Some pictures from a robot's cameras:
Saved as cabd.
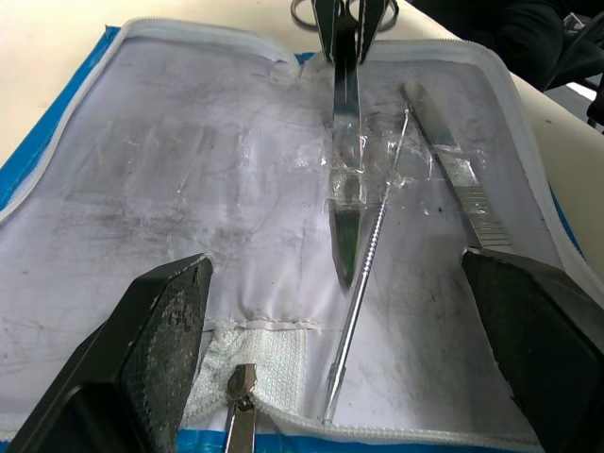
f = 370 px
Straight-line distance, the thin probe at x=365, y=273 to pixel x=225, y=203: 0.047 m.
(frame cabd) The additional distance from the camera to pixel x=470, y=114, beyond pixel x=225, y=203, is 0.039 m.
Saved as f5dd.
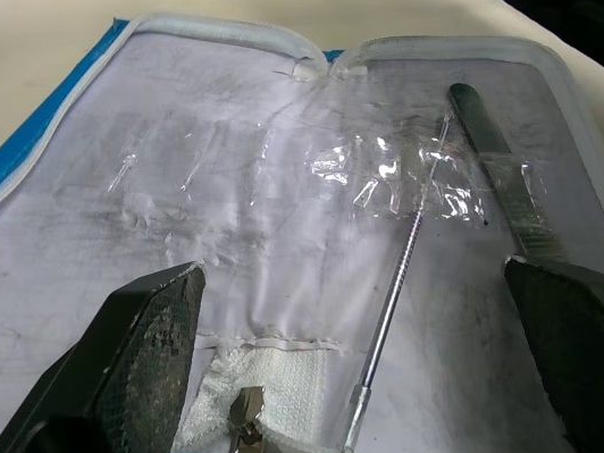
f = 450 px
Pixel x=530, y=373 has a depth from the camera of 0.086 m.
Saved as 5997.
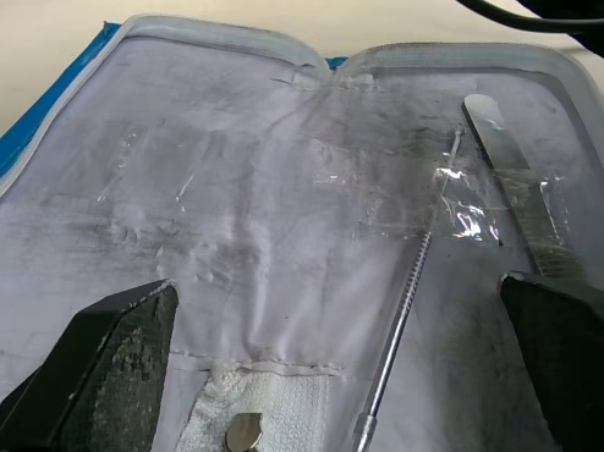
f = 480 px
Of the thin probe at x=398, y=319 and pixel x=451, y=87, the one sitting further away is pixel x=451, y=87.
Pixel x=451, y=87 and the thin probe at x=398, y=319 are 0.101 m apart.
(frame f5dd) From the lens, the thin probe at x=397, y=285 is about 0.100 m away.
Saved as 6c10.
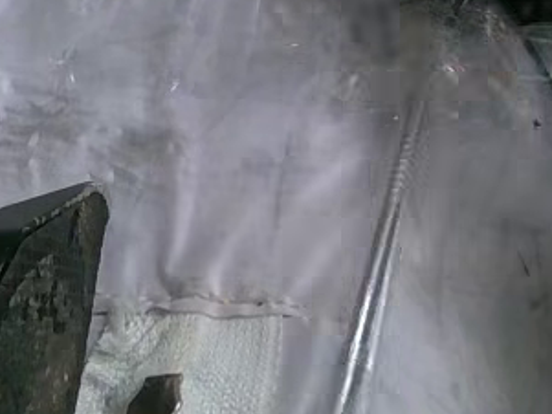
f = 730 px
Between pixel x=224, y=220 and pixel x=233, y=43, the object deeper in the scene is pixel x=233, y=43.
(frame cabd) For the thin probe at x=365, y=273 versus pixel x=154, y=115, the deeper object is pixel x=154, y=115.
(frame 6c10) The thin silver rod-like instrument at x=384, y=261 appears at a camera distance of 0.099 m.
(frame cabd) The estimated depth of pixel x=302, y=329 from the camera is 0.089 m.
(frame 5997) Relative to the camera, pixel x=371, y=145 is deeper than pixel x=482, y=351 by 0.048 m.
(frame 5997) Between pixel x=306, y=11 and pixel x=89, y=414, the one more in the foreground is pixel x=89, y=414.
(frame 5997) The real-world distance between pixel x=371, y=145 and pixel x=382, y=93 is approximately 0.032 m.
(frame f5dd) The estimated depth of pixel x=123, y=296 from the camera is 0.074 m.
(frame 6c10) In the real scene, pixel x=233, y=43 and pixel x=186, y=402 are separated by 0.064 m, point to point.
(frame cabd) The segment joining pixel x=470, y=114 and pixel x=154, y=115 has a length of 0.127 m.
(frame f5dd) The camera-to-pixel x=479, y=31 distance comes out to 0.209 m.
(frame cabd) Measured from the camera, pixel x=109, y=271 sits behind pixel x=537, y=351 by 0.029 m.
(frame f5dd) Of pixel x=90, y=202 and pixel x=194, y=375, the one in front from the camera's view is pixel x=194, y=375.
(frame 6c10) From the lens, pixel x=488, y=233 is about 0.102 m away.
